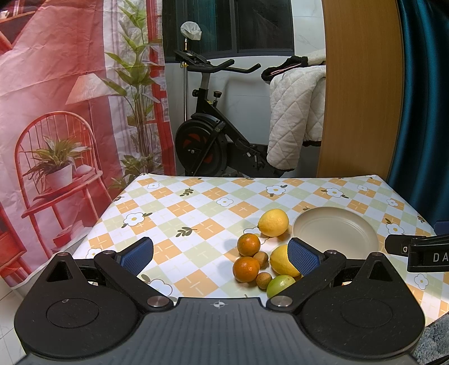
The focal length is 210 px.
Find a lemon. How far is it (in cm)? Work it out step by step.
Position in the image: (273, 223)
Edges: (264, 212), (283, 234)
Apparent span = √((283 − 264)² + (234 − 212)²) = 29 px
Actual span ≈ 5.7 cm
Distance = focal length × actual span / apparent span = 210 × 5.7 / 29 = 41.3 cm
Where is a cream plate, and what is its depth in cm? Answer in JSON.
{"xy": [336, 233], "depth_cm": 39.9}
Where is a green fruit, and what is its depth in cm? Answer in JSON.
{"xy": [279, 284], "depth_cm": 27.0}
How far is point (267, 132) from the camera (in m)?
1.446
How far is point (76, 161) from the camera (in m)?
0.772
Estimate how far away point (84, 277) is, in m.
0.065
